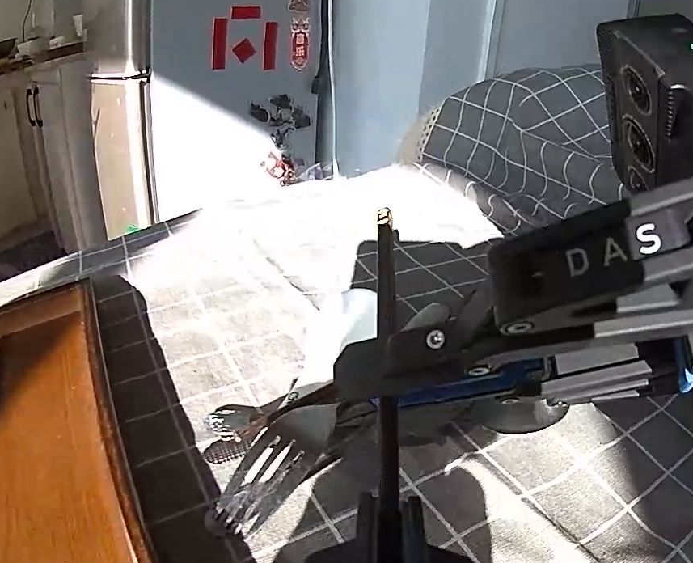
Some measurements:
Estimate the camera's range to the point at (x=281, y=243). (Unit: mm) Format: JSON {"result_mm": 399}
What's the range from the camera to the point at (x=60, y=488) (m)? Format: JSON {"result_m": 0.178}
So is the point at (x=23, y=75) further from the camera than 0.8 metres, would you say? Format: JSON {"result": true}
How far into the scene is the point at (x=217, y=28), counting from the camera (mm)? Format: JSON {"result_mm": 801}
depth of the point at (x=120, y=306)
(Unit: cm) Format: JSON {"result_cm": 32.1}
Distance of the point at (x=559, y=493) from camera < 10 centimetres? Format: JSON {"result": false}
